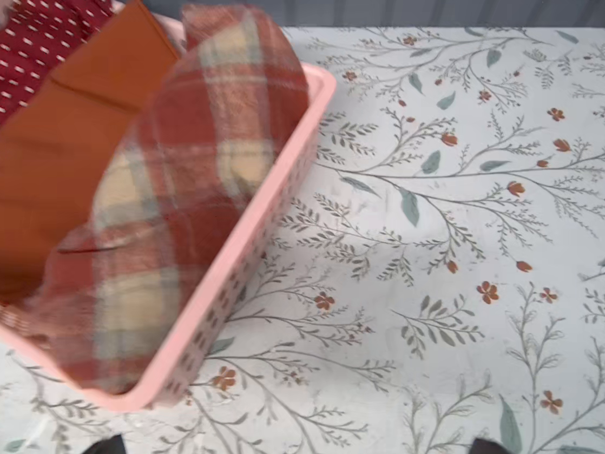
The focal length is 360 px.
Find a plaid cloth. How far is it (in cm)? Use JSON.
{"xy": [199, 147], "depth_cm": 26.7}
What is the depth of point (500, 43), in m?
0.453
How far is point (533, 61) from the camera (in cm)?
43.7
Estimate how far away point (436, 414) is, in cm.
25.6
